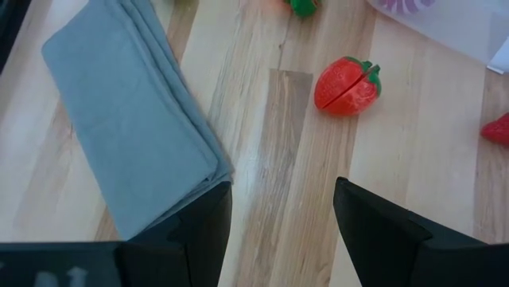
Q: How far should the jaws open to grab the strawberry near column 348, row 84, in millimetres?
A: 47 mm
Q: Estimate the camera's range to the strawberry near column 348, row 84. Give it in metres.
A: 0.181 m
